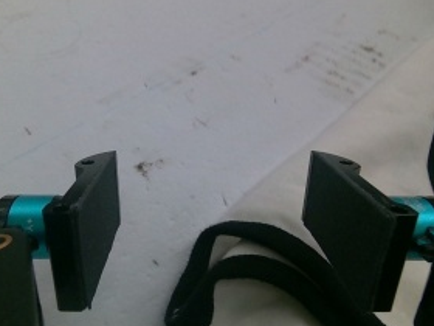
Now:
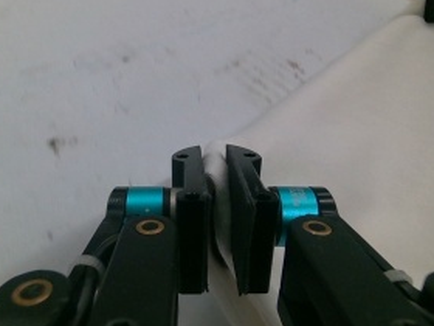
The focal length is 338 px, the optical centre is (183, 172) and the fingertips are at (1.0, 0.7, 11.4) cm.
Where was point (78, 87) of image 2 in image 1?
[153, 108]
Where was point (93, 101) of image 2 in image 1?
[171, 119]
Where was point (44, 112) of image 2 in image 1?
[126, 137]
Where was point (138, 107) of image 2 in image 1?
[216, 119]
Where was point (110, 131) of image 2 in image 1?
[193, 147]
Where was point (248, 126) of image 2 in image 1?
[334, 123]
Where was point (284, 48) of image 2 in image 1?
[353, 34]
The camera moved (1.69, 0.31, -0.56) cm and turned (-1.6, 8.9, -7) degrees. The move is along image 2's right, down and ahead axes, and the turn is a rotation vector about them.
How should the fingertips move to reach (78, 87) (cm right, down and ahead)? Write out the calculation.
Match in image 1: (153, 108)
Lens distortion: small
Corrected for the turn = (153, 108) rotated by (1.6, -8.9, 7) degrees = (108, 90)
Disparity in x = 108 − 78 = 30 px
Pixels from centre = 108 − 183 = -75 px
Depth = (focal length × move right − pixels from centre × move ahead) ÷ disparity = (338 × 1.69 − (-75) × (-0.56)) ÷ 30 = (571.22 − 42) ÷ 30 = 529.22 ÷ 30 = 17.6 cm
Right of the camera = (x − centre x) × depth ÷ focal length = (78 − 183) × 17.6 ÷ 338 = -5.5 cm
Down from the camera = (y − centre y) × depth ÷ focal length = (87 − 172) × 17.6 ÷ 338 = -4.4 cm
From the fingertips = (right, down, depth) − fingertips = (-5.5, -4.4, 17.6) − (1.0, 0.7, 11.4) = (-6.5, -5.1, 6.2) cm
Would closing now pinch that exact spot? no
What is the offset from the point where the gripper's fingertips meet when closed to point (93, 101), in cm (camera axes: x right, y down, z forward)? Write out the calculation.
Match in image 1: (171, 119)
Lens distortion: small
Corrected for the turn = (171, 119) rotated by (1.6, -8.9, 7) degrees = (125, 104)
Disparity in x = 125 − 93 = 32 px
Pixels from centre = 125 − 183 = -58 px
Depth = (focal length × move right − pixels from centre × move ahead) ÷ disparity = (338 × 1.69 − (-58) × (-0.56)) ÷ 32 = (571.22 − 32.48) ÷ 32 = 538.74 ÷ 32 = 16.8 cm
Right of the camera = (x − centre x) × depth ÷ focal length = (93 − 183) × 16.8 ÷ 338 = -4.5 cm
Down from the camera = (y − centre y) × depth ÷ focal length = (101 − 172) × 16.8 ÷ 338 = -3.5 cm
From the fingertips = (right, down, depth) − fingertips = (-4.5, -3.5, 16.8) − (1.0, 0.7, 11.4) = (-5.5, -4.2, 5.4) cm
Would closing now pinch that exact spot? no
